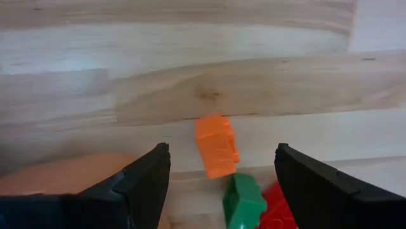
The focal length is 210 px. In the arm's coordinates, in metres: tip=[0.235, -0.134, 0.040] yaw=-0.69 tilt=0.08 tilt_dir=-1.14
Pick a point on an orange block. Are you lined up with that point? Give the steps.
Orange block: at (217, 146)
Going straight down, the gripper lands at: (219, 137)
Gap right in the picture: about -0.001 m
Gap up in the picture: about -0.005 m
Picture right, in the arm's axes = (cos(yaw), sin(yaw)) = (cos(-0.69), sin(-0.69)) = (0.771, -0.637)
Picture up, in the arm's axes = (-sin(yaw), cos(yaw)) = (0.637, 0.771)
Move = gap right * picture right + gap up * picture up = -0.001 * (0.771, -0.637) + (-0.005) * (0.637, 0.771) = (-0.004, -0.003) m
New position = tip + move = (0.235, -0.134) + (-0.004, -0.003) = (0.231, -0.137) m
Distance to move = sqrt((-0.004)^2 + (-0.003)^2) = 0.005 m
Lined up (within 0.02 m)? 0.005 < 0.02, so yes
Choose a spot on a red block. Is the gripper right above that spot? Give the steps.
Red block: at (277, 208)
Going straight down, the gripper lands at: (219, 137)
Gap right in the picture: about 0.048 m
Gap up in the picture: about -0.066 m
Picture right, in the arm's axes = (cos(yaw), sin(yaw)) = (cos(-0.69), sin(-0.69)) = (0.771, -0.637)
Picture up, in the arm's axes = (-sin(yaw), cos(yaw)) = (0.637, 0.771)
Move = gap right * picture right + gap up * picture up = 0.048 * (0.771, -0.637) + (-0.066) * (0.637, 0.771) = (-0.005, -0.081) m
New position = tip + move = (0.235, -0.134) + (-0.005, -0.081) = (0.230, -0.215) m
Distance to move = sqrt((-0.005)^2 + (-0.081)^2) = 0.081 m
Lined up (within 0.02 m)? 0.081 >= 0.02, so no
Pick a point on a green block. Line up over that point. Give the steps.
Green block: at (244, 201)
Going straight down, the gripper lands at: (219, 137)
Gap right in the picture: about 0.019 m
Gap up in the picture: about -0.051 m
Picture right, in the arm's axes = (cos(yaw), sin(yaw)) = (cos(-0.69), sin(-0.69)) = (0.771, -0.637)
Picture up, in the arm's axes = (-sin(yaw), cos(yaw)) = (0.637, 0.771)
Move = gap right * picture right + gap up * picture up = 0.019 * (0.771, -0.637) + (-0.051) * (0.637, 0.771) = (-0.018, -0.051) m
New position = tip + move = (0.235, -0.134) + (-0.018, -0.051) = (0.217, -0.185) m
Distance to move = sqrt((-0.018)^2 + (-0.051)^2) = 0.054 m
Already lined up (within 0.02 m)? 0.054 >= 0.02, so no
